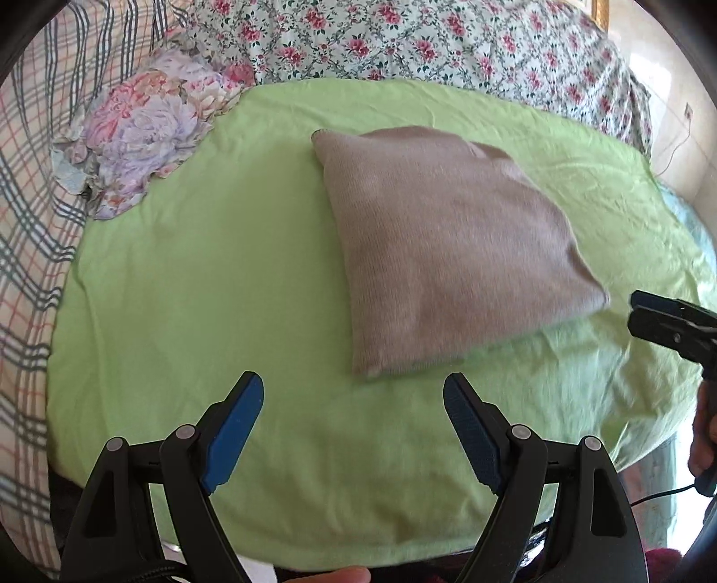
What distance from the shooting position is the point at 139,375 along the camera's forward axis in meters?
0.173

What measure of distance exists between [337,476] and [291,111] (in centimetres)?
55.8

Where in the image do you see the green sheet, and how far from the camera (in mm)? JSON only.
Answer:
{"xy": [201, 268], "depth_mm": 238}

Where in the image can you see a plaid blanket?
[27, 179]

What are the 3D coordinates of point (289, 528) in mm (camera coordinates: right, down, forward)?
(-39, 138, 122)

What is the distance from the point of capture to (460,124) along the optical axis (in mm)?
432

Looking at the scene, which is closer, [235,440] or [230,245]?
[235,440]

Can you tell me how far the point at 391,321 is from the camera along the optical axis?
0.163 meters

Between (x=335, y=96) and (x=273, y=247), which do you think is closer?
(x=273, y=247)

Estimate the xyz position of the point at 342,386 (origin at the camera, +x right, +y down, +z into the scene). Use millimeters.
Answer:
(-8, 57, 177)

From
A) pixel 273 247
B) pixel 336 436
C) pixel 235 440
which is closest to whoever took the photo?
pixel 235 440

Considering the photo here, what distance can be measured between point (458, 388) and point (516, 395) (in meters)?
0.121

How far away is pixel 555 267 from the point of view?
0.200 m

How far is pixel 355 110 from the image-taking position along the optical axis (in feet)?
1.418

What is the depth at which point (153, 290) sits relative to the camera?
0.223 meters

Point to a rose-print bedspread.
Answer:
(403, 40)

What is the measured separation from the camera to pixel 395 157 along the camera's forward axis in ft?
0.810

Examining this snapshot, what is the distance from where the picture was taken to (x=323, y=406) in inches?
6.65

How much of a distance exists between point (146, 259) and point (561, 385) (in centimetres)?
43.2

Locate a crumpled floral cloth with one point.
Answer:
(143, 130)

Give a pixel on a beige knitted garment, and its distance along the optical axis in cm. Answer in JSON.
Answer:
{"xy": [448, 242], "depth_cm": 18.5}

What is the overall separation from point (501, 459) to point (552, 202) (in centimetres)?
27.3
